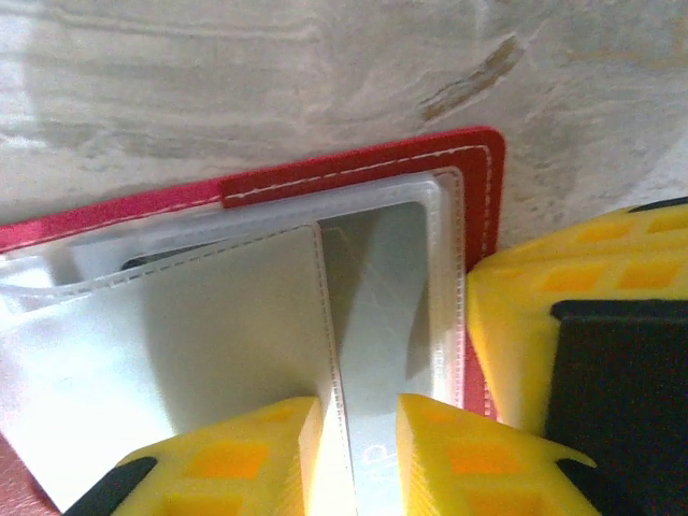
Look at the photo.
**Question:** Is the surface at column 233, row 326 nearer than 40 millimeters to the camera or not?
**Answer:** no

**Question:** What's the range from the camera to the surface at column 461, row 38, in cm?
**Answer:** That's 7.9 centimeters.

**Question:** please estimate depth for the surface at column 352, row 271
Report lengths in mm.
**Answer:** Depth: 83 millimeters.

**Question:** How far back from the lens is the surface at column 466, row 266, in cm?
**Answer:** 9.8 centimeters, roughly.

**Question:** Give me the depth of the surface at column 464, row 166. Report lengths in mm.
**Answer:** 88 millimeters.

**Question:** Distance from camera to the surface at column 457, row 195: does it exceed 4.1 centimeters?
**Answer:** yes

